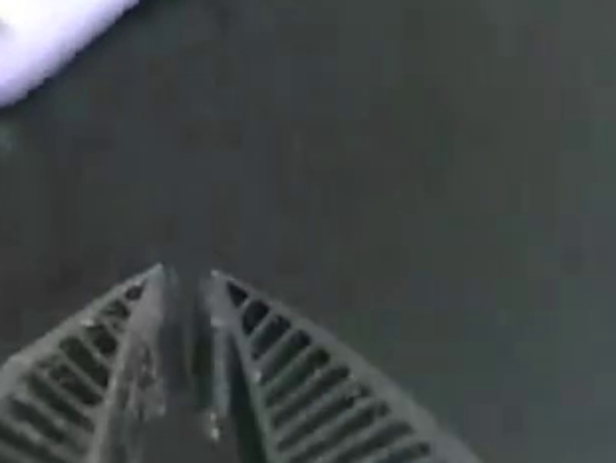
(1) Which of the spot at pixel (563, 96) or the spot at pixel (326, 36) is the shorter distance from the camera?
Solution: spot at pixel (326, 36)
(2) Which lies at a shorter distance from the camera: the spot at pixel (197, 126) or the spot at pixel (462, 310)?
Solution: spot at pixel (197, 126)
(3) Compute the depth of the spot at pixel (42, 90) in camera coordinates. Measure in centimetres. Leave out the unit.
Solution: 23.7
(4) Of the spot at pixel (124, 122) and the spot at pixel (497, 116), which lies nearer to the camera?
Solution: spot at pixel (124, 122)
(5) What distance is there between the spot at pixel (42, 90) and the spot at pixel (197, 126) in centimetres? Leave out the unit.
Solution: 4.8
